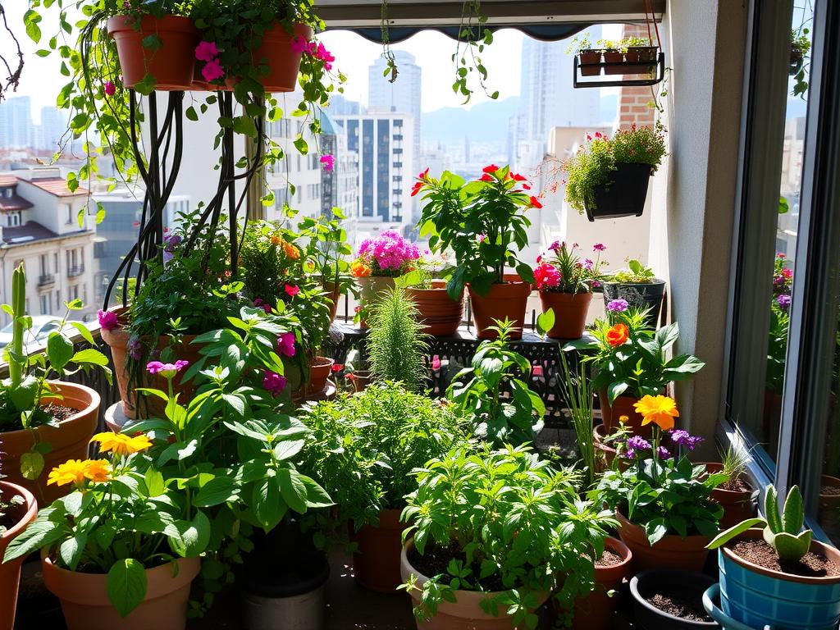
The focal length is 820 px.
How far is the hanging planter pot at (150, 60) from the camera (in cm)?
222.9
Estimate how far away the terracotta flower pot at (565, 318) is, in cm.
338.9
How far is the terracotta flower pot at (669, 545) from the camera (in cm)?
222.1
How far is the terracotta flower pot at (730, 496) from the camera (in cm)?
237.9
